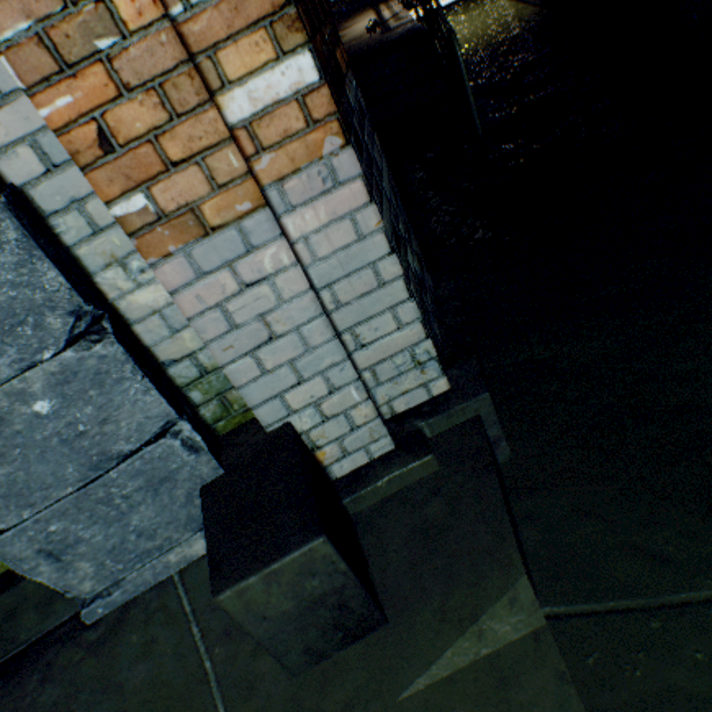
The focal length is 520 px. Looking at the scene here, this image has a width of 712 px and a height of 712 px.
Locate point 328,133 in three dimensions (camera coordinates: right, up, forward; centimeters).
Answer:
(-8, 64, 146)

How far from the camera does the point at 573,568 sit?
1.81 metres

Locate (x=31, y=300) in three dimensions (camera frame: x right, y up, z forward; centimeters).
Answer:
(-79, 14, 124)

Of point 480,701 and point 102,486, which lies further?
point 102,486

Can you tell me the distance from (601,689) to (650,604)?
311 mm

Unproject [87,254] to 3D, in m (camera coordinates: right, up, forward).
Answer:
(-0.74, 0.28, 1.41)

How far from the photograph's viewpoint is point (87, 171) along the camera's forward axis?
121 cm

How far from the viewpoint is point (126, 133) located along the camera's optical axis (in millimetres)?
1195

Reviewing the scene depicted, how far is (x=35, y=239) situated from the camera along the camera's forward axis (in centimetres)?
120

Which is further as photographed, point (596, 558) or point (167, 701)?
point (596, 558)

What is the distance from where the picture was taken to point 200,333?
1.50m

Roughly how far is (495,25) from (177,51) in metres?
10.7

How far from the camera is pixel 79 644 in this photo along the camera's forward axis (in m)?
1.74

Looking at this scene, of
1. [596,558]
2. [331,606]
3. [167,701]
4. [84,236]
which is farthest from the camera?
[596,558]

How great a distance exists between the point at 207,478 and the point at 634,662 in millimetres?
1357

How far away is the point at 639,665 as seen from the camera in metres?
1.56

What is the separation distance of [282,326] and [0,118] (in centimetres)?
87

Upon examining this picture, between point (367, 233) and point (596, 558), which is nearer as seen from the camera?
point (367, 233)

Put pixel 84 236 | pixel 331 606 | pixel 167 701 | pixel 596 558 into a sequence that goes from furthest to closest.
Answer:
pixel 596 558
pixel 167 701
pixel 331 606
pixel 84 236

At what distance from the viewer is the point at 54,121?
1142mm

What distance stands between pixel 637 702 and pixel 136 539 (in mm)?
1514

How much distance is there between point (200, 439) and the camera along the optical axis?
64.4 inches

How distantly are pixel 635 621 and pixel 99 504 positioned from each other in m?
1.65
